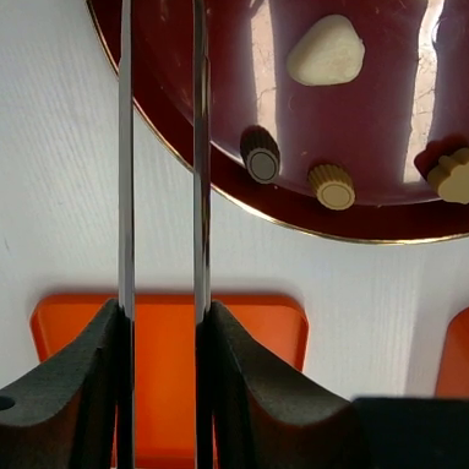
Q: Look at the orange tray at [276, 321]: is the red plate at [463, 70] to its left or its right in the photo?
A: Right
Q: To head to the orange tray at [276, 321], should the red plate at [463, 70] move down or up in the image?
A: Down
